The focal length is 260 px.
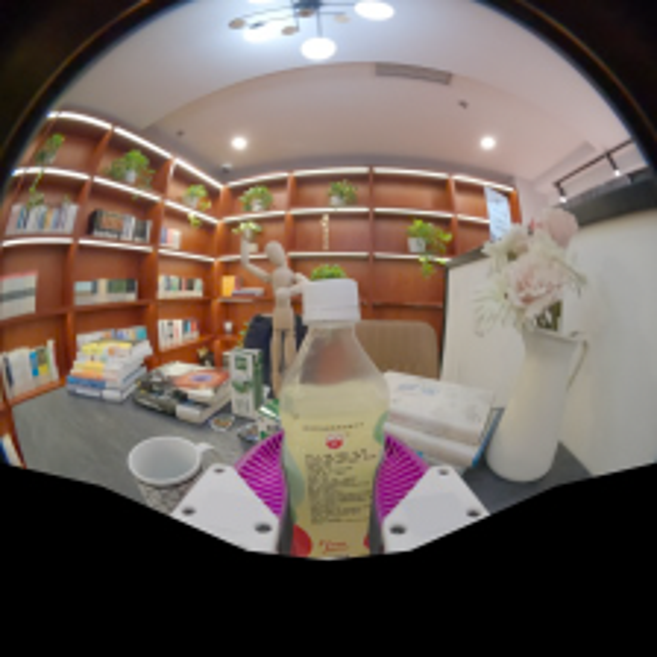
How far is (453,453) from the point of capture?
280mm

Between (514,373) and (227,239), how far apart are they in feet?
9.378

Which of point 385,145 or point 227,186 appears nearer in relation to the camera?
point 385,145

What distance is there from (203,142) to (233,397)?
2468 mm

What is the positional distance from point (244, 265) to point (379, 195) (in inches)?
89.27

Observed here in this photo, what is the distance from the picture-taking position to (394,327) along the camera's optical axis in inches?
40.80

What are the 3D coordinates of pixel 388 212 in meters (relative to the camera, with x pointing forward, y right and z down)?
(2.198, 0.549, -1.075)

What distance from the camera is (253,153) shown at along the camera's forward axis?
2.064 meters

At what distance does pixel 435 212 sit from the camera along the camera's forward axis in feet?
6.741

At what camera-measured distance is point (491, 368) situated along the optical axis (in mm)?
689

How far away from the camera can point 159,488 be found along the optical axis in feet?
0.453

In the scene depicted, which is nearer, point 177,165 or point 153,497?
point 153,497

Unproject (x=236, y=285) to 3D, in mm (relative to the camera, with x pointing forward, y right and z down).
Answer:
(2589, -1003, -439)

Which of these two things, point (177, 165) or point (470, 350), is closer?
point (470, 350)

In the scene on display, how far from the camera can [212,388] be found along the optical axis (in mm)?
478

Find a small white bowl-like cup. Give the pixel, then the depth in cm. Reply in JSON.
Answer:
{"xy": [165, 459], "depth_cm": 19.4}

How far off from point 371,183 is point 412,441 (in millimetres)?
2374

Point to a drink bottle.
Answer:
(332, 400)

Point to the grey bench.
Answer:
[89,470]

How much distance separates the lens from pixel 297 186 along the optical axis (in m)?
2.382
